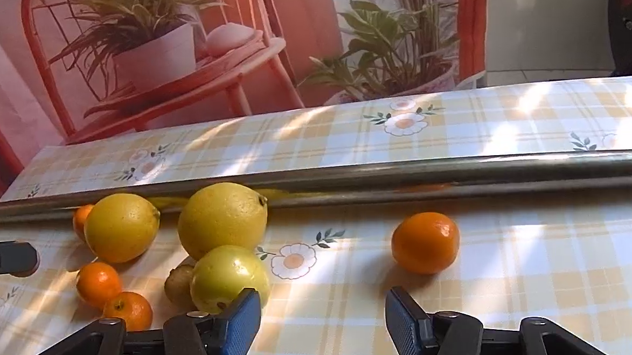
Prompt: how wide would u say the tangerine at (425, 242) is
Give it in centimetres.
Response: 3.9 cm.

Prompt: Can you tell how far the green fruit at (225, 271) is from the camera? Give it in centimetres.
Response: 21.7 cm.

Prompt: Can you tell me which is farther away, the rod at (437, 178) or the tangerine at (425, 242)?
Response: The rod.

